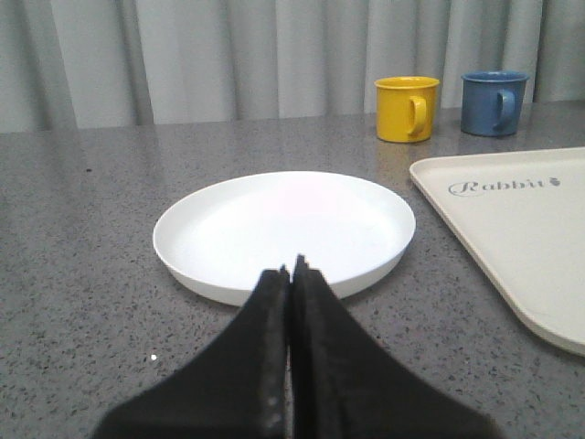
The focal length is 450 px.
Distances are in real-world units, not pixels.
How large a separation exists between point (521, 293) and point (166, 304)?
0.210m

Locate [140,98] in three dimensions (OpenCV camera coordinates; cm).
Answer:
(-24.7, -16.3, 72.7)

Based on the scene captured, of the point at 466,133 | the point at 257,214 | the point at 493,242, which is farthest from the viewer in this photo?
the point at 466,133

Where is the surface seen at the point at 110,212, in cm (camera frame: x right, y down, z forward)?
(-16.6, 1.2, 40.9)

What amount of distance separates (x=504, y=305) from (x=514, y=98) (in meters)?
0.361

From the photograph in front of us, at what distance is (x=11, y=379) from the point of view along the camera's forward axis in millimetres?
222

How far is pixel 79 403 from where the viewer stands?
0.206 meters

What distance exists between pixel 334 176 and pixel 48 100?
545mm

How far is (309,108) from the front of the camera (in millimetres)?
729

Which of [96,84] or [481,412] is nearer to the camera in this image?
[481,412]

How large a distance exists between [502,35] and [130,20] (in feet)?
1.891

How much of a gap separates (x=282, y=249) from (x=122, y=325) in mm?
119

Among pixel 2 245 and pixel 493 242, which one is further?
pixel 2 245

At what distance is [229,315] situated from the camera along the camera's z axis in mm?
260

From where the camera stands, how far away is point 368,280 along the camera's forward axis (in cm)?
26.5

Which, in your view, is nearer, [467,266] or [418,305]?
[418,305]

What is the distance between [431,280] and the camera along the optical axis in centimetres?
28.3

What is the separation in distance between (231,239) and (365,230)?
10.4 centimetres

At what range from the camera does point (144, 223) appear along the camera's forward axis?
1.260 ft

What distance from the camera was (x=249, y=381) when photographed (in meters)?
0.065

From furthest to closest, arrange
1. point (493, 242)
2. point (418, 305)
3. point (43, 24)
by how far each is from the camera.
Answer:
point (43, 24)
point (493, 242)
point (418, 305)

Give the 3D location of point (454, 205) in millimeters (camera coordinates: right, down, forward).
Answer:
(137, 5, 381)

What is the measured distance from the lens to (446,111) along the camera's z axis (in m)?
0.718
